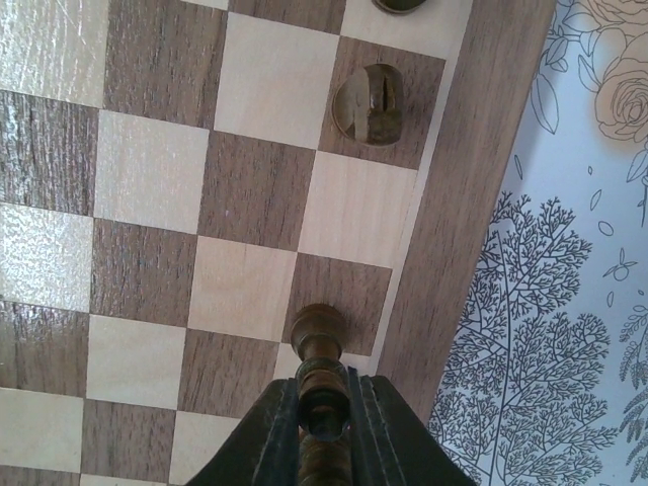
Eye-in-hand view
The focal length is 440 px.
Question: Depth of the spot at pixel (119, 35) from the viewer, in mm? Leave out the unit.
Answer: 113

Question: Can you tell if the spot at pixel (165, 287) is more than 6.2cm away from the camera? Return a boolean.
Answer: True

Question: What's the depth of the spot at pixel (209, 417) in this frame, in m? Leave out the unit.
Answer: 0.145

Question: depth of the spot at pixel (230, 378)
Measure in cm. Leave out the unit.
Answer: 14.1

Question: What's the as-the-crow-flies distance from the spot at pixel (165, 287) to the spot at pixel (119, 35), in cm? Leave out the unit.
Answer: 7.0

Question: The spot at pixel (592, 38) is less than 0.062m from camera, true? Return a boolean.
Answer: False

